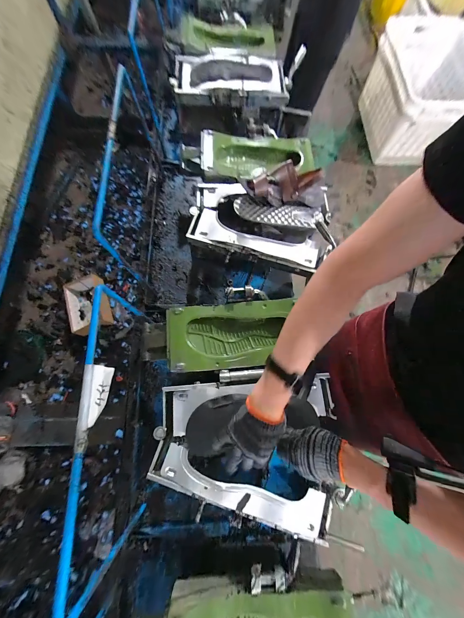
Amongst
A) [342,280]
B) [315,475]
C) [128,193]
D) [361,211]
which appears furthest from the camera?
[128,193]

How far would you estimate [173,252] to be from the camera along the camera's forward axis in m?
0.862

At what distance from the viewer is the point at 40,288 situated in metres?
1.662

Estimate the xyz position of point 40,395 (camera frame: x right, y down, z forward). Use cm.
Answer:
(-114.0, 51.5, 138.8)

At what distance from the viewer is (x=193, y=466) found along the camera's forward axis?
525 millimetres

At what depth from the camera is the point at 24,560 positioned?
4.021ft

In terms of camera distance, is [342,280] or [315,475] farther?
[315,475]

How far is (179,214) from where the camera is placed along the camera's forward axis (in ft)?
2.981

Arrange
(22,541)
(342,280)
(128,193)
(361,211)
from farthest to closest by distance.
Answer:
1. (128,193)
2. (361,211)
3. (22,541)
4. (342,280)

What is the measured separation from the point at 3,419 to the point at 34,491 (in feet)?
3.136

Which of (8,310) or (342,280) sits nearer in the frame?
(342,280)

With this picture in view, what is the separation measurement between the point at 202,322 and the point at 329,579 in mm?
649

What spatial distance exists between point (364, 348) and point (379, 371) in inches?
2.42

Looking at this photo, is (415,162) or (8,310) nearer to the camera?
(8,310)

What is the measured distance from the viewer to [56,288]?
5.547ft

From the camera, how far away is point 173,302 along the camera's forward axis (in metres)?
0.791

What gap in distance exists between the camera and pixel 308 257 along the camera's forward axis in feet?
2.217

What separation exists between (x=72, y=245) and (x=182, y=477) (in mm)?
1796

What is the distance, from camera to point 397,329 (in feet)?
1.547

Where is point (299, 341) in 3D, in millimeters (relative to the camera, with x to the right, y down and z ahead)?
(112, 54, 387)

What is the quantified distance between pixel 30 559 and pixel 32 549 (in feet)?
0.133

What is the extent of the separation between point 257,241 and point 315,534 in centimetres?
71.1

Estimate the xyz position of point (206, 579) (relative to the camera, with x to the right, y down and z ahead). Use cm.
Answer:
(-5.5, 59.1, 50.9)
